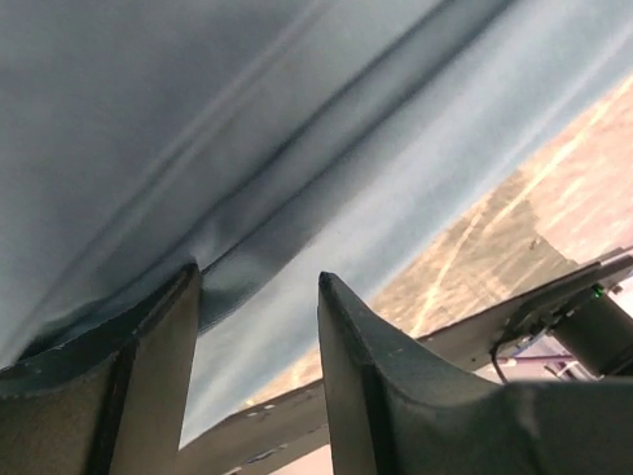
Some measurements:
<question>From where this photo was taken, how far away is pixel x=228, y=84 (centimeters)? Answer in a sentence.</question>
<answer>The camera sees pixel x=228, y=84 at a depth of 11.5 cm.</answer>
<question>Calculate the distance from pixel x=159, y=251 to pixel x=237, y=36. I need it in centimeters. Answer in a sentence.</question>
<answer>In the real scene, pixel x=159, y=251 and pixel x=237, y=36 are separated by 6.2 cm, point to point.</answer>
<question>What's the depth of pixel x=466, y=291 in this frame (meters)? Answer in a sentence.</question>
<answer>Pixel x=466, y=291 is at a depth of 0.330 m.</answer>
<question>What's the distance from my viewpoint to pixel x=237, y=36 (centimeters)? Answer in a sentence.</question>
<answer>The range from the camera to pixel x=237, y=36 is 10.8 cm.</answer>
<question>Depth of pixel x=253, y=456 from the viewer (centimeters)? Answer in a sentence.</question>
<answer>In this image, the depth of pixel x=253, y=456 is roughly 31.9 cm.</answer>
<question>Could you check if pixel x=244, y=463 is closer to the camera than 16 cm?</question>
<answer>No.</answer>
